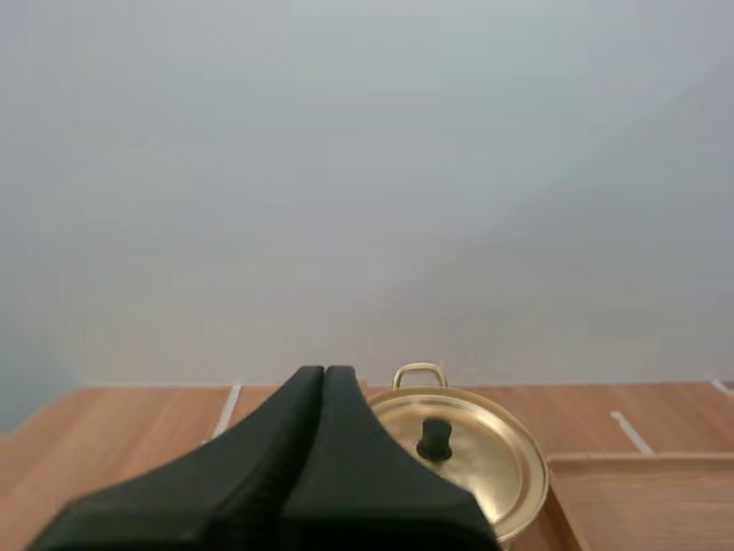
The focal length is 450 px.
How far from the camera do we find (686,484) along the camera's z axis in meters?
0.413

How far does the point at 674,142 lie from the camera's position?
0.480 metres

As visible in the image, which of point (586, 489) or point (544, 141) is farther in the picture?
point (544, 141)

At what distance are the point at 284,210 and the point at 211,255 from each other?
3.98 inches

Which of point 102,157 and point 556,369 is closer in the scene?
point 102,157

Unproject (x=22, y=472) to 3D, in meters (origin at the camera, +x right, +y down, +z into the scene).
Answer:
(-0.354, 0.206, 0.450)

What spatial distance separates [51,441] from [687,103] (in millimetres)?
781

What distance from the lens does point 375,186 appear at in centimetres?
48.6

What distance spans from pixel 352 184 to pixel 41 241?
0.359m

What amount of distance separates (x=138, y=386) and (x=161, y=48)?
0.409 m

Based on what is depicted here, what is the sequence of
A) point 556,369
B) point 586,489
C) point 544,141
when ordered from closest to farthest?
1. point 586,489
2. point 544,141
3. point 556,369

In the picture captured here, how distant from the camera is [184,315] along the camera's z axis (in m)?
0.536

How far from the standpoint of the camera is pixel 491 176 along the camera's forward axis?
0.486 meters

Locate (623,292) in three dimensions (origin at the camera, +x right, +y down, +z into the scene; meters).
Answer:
(0.303, 0.028, 0.537)

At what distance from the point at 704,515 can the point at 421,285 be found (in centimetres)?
33.2

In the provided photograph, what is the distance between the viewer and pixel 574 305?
54.1cm

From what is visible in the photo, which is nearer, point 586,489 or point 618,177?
point 586,489

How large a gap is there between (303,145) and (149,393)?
1.228 ft

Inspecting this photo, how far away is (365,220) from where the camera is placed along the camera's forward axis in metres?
0.499

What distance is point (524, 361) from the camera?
0.563 meters

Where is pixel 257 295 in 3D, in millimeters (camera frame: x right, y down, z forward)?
(-135, 31, 528)

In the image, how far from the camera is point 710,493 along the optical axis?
40.4 centimetres

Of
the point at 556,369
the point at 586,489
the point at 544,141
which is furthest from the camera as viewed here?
the point at 556,369
